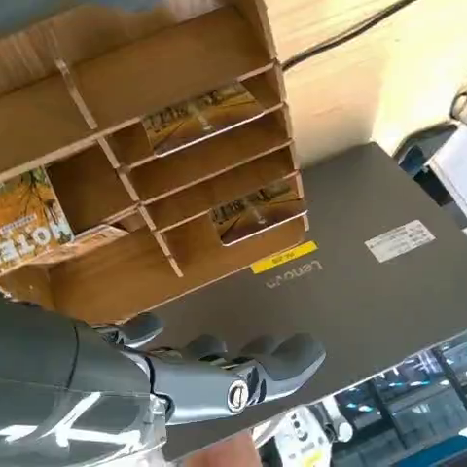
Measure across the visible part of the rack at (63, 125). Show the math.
Physical span ≈ 16.8 cm
Edge pixels: (75, 63), (155, 304)
Apparent span = √((155 − 75)² + (304 − 63)²) = 254 px
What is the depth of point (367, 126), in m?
0.50
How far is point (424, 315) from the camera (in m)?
0.39
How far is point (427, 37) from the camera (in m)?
0.39
